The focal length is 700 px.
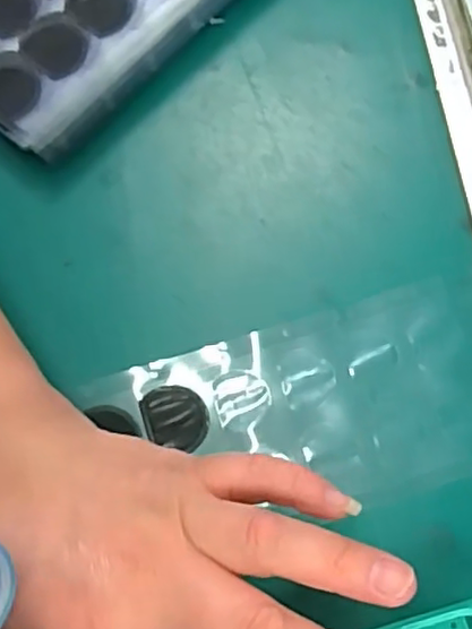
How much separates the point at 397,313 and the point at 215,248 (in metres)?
0.086

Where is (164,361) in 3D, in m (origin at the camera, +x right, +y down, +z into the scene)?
(-0.028, 0.021, 0.303)

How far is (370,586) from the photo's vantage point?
18.4 cm

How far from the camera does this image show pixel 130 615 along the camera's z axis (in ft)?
0.657

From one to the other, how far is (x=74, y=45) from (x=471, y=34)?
0.189m

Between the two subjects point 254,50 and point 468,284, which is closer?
point 468,284

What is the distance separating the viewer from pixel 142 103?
0.359 meters

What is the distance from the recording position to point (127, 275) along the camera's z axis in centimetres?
32.4

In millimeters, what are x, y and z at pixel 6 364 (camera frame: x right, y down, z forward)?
(-78, 19, 261)

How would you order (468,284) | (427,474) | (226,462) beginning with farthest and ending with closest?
1. (468,284)
2. (427,474)
3. (226,462)

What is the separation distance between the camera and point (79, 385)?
0.305 meters

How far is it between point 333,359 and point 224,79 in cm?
15.6

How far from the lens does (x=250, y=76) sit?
36.4 centimetres

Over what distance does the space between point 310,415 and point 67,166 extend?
166mm

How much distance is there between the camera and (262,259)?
0.318 meters

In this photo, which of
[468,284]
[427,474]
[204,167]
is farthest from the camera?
[204,167]

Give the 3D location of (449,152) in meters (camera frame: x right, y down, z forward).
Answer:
(0.099, -0.074, 0.324)

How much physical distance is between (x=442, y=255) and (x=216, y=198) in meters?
0.104

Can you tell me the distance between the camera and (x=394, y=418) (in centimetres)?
27.8

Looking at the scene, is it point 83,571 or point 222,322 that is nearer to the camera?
point 83,571

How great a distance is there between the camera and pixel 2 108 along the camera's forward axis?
341 millimetres

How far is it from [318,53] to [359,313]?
142 millimetres
